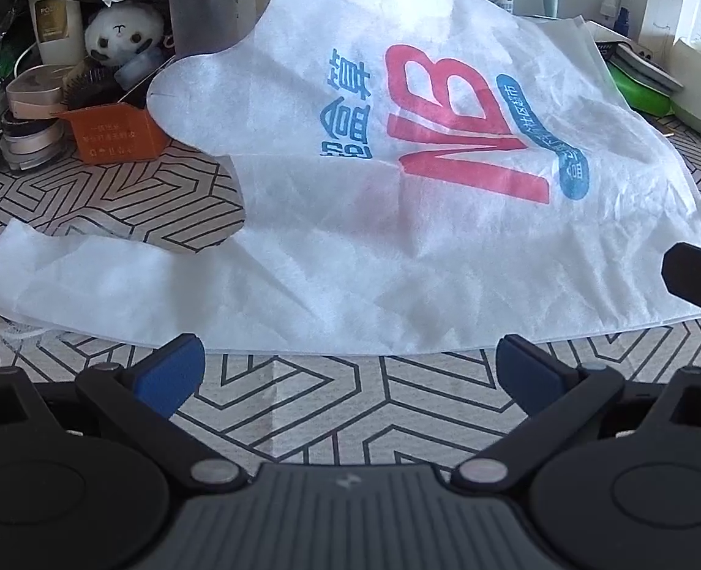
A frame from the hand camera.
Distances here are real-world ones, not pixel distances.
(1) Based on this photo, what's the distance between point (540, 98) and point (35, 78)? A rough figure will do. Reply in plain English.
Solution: Around 0.49 meters.
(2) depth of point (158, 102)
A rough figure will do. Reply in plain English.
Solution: The depth is 0.28 meters.
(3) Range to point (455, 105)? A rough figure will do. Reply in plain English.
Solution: 0.35 meters.
